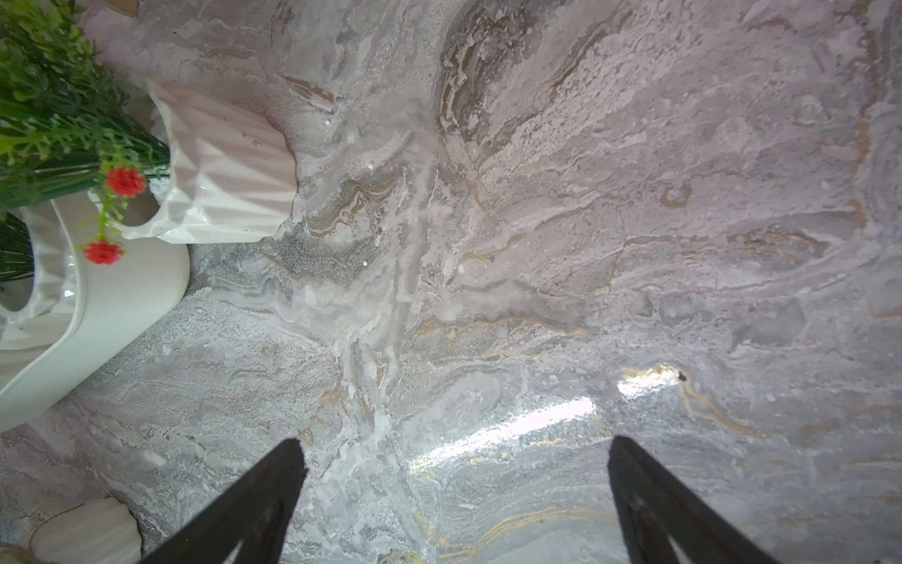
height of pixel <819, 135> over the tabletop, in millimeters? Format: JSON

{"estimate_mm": 0}

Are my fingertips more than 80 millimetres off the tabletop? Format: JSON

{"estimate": true}

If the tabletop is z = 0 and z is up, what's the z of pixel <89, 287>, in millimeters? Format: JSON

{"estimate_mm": 74}

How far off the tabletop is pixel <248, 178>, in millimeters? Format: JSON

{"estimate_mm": 42}

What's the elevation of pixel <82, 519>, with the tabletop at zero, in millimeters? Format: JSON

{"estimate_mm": 24}

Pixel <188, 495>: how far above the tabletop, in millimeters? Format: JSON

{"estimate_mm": 0}

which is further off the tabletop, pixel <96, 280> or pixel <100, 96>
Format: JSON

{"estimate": "pixel <100, 96>"}

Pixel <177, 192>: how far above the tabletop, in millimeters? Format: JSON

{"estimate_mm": 78}

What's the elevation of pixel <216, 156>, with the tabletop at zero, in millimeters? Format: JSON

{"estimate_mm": 61}

